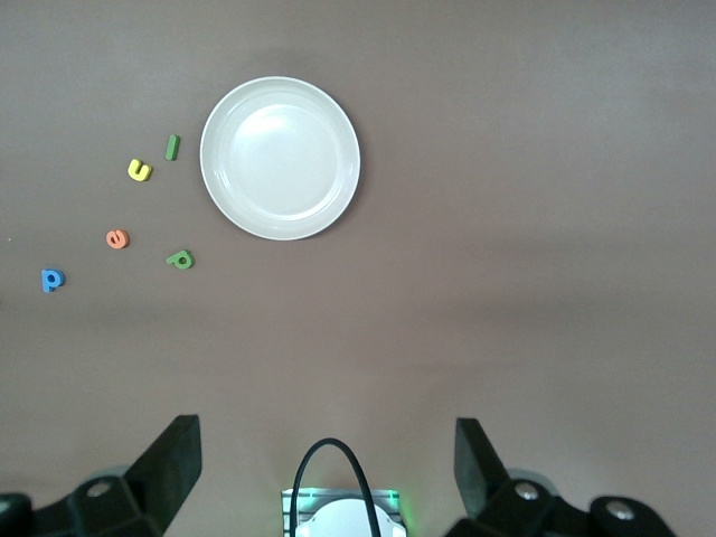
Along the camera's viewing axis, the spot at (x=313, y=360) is 25.4 in out.
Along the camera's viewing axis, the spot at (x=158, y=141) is 21.8 in out.
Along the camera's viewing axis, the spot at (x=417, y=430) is 26.6 in out.
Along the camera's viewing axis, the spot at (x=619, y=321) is 24.6 in out.
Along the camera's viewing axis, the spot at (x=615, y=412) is 26.2 in out.
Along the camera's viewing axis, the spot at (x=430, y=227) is 23.1 in out.
